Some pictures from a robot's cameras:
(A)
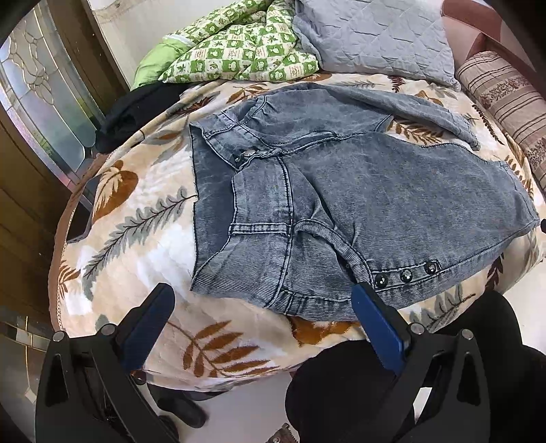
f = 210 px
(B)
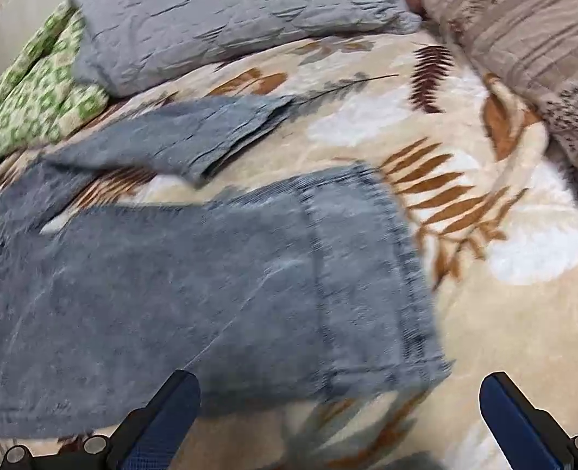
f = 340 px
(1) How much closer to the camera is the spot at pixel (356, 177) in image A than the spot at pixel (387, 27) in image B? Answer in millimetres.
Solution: 279
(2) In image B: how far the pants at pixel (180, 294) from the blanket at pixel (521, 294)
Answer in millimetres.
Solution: 219
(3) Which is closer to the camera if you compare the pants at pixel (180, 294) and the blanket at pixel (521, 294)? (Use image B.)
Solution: blanket
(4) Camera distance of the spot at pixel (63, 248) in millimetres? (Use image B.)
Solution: 249
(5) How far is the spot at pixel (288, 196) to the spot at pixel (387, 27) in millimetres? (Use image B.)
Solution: 459
